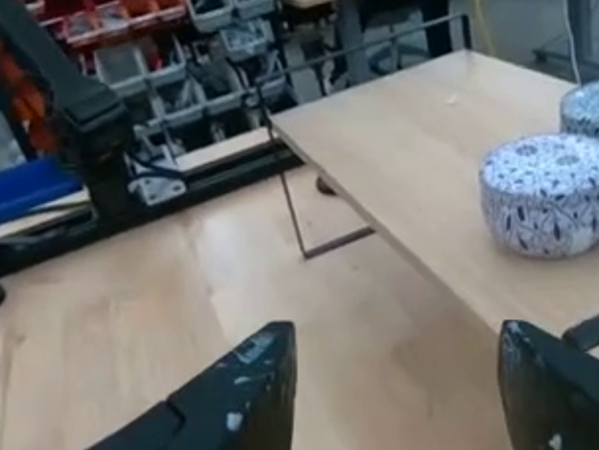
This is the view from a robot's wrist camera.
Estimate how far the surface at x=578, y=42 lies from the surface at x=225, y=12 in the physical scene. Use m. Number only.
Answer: 1.786
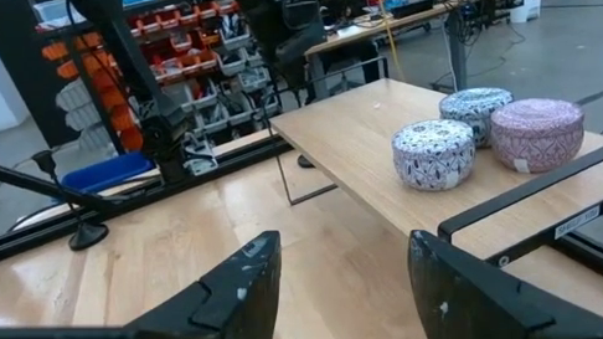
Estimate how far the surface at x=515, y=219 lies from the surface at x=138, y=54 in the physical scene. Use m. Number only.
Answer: 0.663
